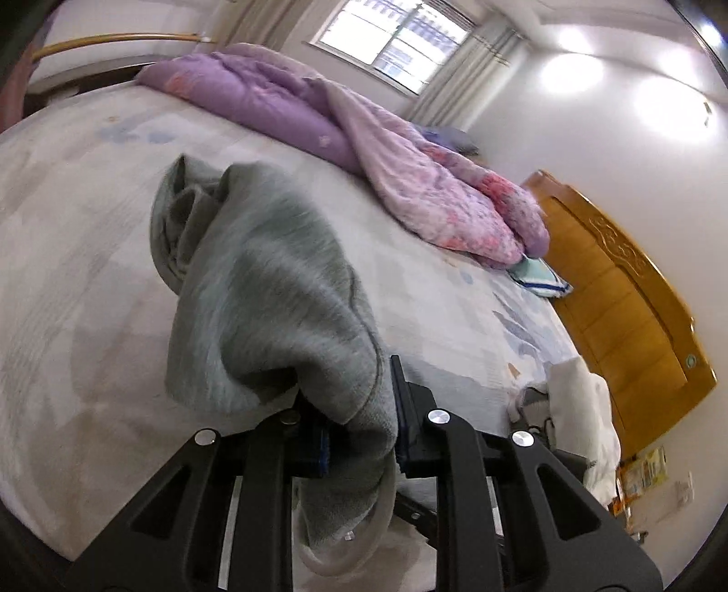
closest between point 473,119 and the small teal pillow:
The small teal pillow.
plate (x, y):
Not in frame.
depth at the large grey sweatshirt-like garment at 272,291:
8.1 cm.
